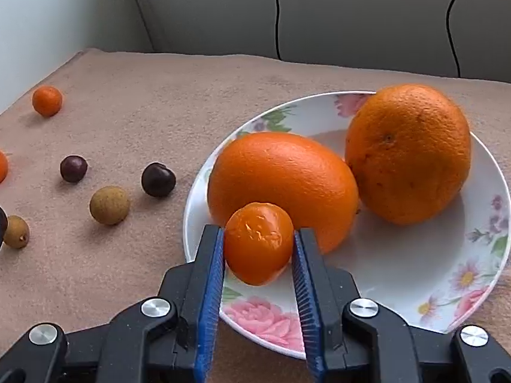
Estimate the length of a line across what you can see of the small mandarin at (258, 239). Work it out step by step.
Actual size ≈ 2.7 cm
Opposite edges: (255, 286), (261, 202)
Apparent size = √((261 - 255)² + (286 - 202)²) = 84 px
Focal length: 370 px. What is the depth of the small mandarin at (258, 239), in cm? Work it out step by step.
Distance from the camera = focal length × actual size / apparent size = 370 × 2.7 / 84 = 11.9 cm
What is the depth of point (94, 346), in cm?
6.8
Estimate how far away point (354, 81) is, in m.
0.314
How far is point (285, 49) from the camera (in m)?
0.504
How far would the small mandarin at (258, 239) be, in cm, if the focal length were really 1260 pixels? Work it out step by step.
Distance from the camera = focal length × actual size / apparent size = 1260 × 2.7 / 84 = 40.5 cm
